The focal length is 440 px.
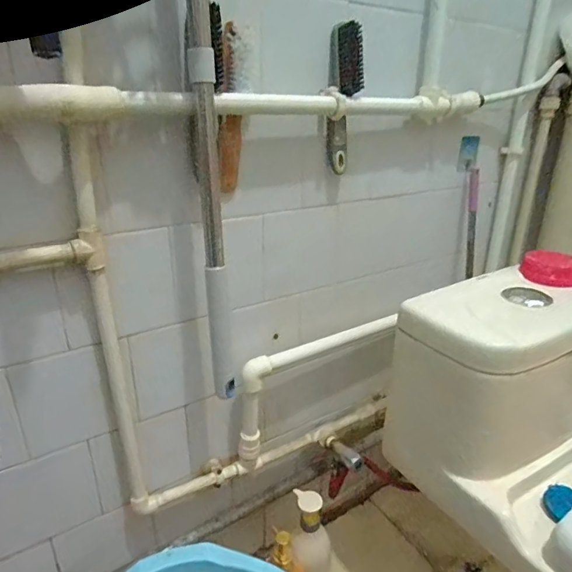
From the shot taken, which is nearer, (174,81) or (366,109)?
(174,81)

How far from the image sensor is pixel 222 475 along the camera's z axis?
2.506ft

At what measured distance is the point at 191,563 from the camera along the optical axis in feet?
1.786

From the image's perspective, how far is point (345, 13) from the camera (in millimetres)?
836

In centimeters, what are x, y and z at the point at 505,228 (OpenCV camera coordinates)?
(51.5, -13.5, 102.4)

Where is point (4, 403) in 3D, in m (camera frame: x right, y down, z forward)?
(-0.357, 0.149, 0.554)

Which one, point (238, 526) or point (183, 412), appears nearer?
point (183, 412)

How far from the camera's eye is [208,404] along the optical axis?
2.449 ft

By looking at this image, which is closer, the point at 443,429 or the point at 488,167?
the point at 443,429

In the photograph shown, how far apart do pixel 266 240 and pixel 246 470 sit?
1.355 feet

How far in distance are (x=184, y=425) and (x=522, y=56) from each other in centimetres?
96.4

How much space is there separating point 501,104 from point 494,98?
19 mm

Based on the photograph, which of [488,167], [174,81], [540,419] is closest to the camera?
[174,81]

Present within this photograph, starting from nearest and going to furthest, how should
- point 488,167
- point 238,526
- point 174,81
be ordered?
point 174,81
point 238,526
point 488,167

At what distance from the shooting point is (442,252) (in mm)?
958

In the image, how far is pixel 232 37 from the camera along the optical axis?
1.803 ft

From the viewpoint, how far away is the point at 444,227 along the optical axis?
942 mm

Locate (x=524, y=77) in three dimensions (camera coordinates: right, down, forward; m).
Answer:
(0.493, -0.430, 0.902)

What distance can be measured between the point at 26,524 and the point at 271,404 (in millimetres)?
423

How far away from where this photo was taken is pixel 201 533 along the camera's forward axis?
0.780 meters

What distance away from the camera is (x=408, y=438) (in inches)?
26.75

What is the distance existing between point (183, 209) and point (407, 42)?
504mm

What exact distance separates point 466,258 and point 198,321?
2.056 feet
